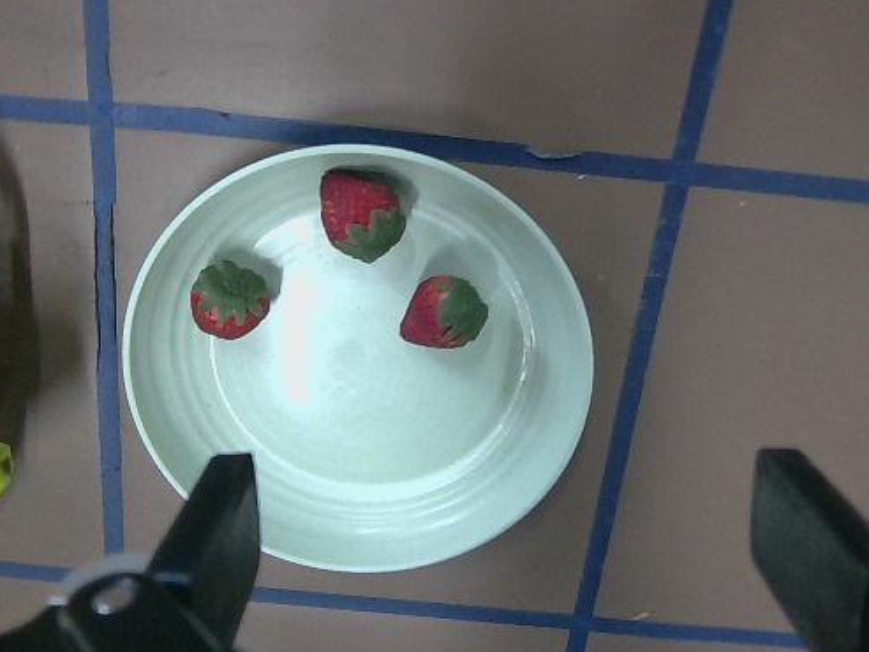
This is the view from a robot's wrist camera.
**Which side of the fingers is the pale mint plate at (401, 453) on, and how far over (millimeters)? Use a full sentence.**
The arm's lateral step to align the jaws with the pale mint plate is 36mm left.

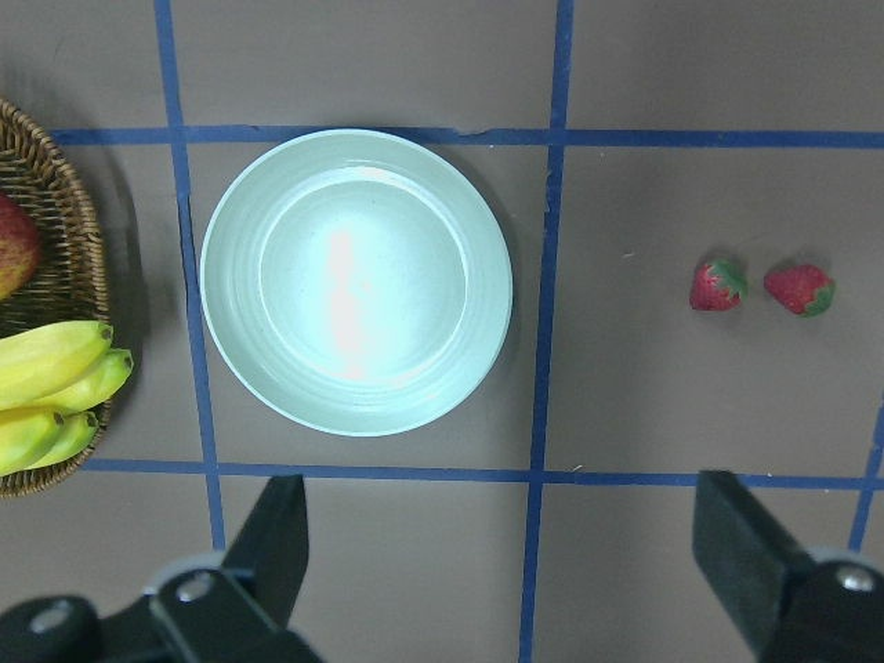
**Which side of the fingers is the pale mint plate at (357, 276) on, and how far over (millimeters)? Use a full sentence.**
The arm's lateral step to align the jaws with the pale mint plate is 80mm left.

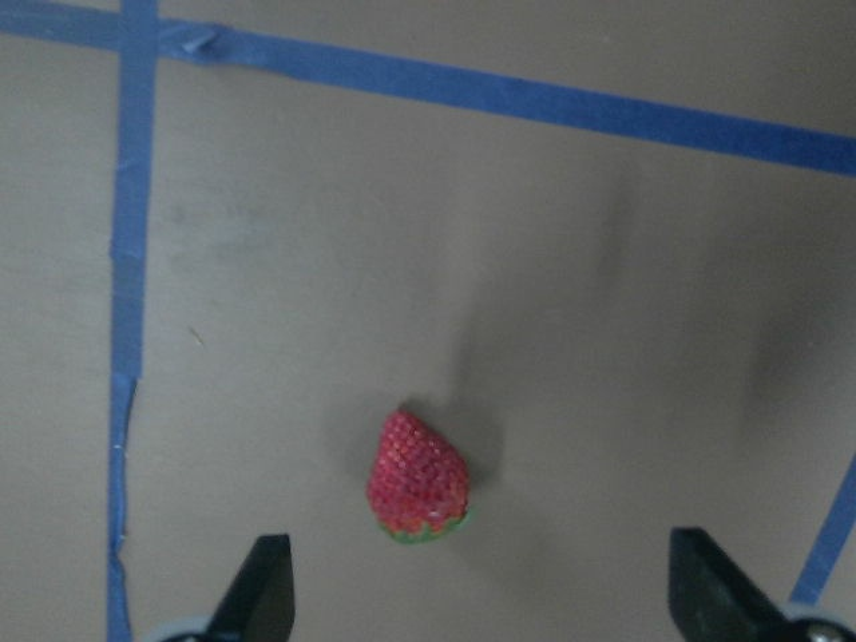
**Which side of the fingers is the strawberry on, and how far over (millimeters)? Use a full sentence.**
The arm's lateral step to align the jaws with the strawberry is 16mm left.

